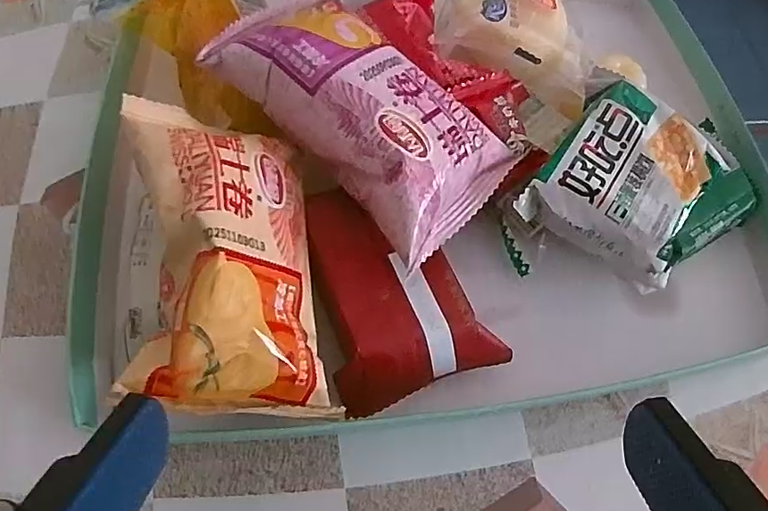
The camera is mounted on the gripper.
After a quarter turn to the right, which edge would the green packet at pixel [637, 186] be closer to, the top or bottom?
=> Bottom
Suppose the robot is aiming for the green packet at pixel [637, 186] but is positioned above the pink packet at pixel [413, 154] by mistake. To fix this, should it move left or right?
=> Right
